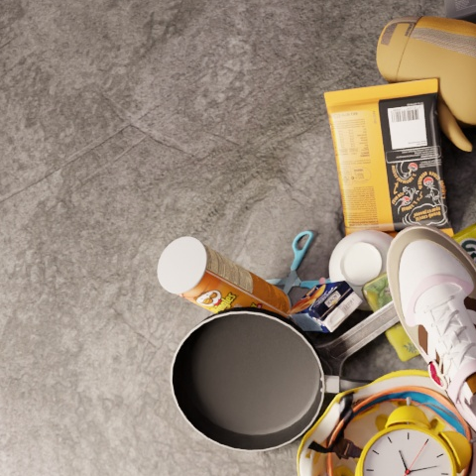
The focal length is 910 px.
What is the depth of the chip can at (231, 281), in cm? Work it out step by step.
Opposite edges: (166, 246), (285, 316)
True size parallel to the image plane ≈ 18.7 cm
Size in the image = √((285 − 166)² + (316 − 246)²) = 138 px
Distance = focal length × true size / size in the image = 910 × 18.7 / 138 = 123.3 cm
